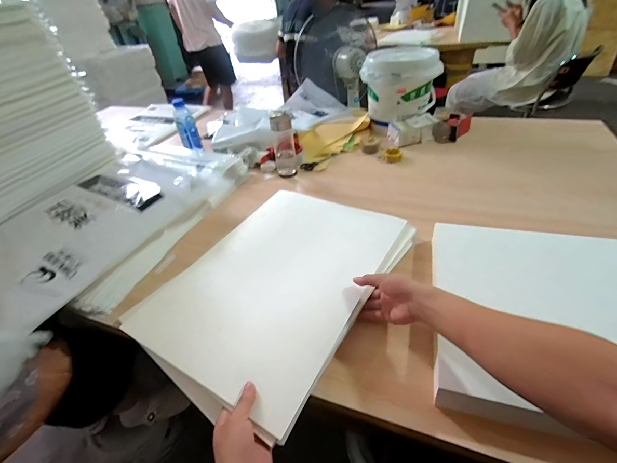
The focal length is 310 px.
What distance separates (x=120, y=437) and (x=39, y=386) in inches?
20.95

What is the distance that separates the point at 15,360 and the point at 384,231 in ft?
2.335

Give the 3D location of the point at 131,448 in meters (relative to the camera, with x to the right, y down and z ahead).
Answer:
(-0.584, 0.714, 1.012)

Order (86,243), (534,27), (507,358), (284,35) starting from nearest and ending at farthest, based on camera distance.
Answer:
1. (507,358)
2. (86,243)
3. (534,27)
4. (284,35)

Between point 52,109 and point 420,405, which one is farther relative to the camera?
point 52,109

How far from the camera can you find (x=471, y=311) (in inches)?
15.95

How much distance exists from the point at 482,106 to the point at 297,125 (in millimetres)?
1424

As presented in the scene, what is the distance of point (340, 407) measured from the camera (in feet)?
1.522

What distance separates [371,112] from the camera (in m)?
1.168

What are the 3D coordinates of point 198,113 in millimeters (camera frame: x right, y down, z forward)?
(-577, -618, 1616)

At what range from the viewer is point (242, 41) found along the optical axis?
2.387 m

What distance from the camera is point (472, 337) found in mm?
380

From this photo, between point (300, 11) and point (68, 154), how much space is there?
64.99 inches

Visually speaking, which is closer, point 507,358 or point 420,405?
point 507,358

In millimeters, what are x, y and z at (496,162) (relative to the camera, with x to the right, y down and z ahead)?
(593, -218, 968)

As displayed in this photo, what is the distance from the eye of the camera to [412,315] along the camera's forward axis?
467 millimetres

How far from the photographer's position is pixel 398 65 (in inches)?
39.19

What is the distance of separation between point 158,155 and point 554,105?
7.162ft

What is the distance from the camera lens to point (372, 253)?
0.693 metres

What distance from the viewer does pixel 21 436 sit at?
1.934 feet

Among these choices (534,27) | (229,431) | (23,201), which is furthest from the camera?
(534,27)

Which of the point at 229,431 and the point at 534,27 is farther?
the point at 534,27

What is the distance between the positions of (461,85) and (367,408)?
2.069m
